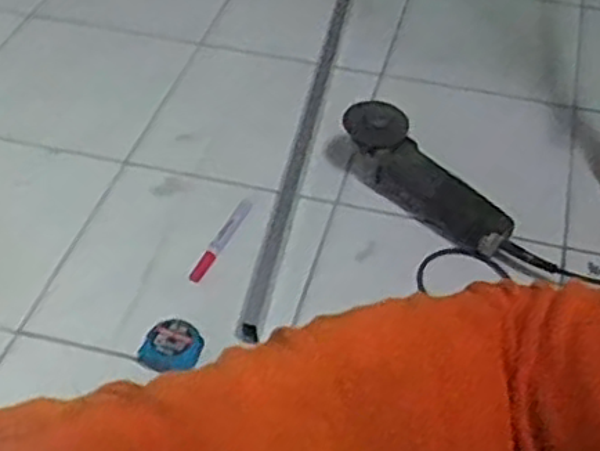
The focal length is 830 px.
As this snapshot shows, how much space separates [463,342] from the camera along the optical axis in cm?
34.8

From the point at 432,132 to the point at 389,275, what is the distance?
37.3cm

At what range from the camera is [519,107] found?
1.243m

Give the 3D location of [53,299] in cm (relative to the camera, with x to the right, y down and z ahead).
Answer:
(-29.4, 8.9, 100.3)

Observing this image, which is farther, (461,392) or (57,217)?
(57,217)

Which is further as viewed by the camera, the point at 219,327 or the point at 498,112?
the point at 498,112

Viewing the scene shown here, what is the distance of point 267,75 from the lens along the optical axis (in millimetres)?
1355

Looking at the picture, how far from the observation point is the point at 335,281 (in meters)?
1.078

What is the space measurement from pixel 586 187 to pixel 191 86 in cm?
68.6

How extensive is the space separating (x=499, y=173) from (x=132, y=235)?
64.3 cm

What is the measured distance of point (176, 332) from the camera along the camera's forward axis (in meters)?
0.912

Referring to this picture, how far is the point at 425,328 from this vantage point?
35.6 cm

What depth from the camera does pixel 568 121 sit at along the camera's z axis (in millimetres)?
1235

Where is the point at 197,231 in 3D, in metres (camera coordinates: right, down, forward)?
(-0.132, 0.008, 1.070)

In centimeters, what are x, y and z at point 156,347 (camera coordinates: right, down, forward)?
(-15.5, 13.2, 90.2)

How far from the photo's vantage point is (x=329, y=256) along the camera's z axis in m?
1.078

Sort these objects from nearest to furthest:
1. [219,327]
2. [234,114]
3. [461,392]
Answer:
[461,392], [219,327], [234,114]

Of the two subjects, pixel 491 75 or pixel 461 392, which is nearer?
pixel 461 392

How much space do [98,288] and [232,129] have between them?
48.4 cm

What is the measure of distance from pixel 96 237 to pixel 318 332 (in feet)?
2.450

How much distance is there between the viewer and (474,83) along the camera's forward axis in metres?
1.232

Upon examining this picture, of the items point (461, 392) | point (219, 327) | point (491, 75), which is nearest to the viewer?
point (461, 392)

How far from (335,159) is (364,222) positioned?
9.8 cm
